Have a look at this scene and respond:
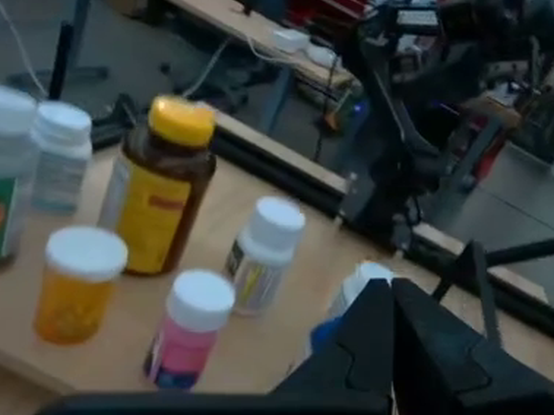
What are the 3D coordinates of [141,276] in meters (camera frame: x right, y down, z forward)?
(-0.110, 0.058, 0.411)

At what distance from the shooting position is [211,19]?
234.6 cm

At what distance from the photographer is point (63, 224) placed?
0.435m

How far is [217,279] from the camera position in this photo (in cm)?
31.8

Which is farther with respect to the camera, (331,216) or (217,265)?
(331,216)

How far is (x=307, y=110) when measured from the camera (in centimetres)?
384.9

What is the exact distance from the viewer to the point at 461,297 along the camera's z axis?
68.5cm

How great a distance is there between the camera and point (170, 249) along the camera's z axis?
1.335 ft

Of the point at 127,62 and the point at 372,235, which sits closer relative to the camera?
the point at 372,235

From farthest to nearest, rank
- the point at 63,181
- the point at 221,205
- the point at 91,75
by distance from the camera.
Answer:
the point at 91,75, the point at 221,205, the point at 63,181

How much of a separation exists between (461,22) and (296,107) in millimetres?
3330

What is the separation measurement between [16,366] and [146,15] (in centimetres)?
445.1

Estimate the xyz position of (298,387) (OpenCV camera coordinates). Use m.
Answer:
(0.003, 0.023, 0.060)

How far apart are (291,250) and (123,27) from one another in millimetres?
4180

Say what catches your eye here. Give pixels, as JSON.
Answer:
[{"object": "blue-lidded bottle", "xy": [334, 325]}]

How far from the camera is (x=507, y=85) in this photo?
0.531m

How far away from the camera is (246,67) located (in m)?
3.560

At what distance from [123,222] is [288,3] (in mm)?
3139
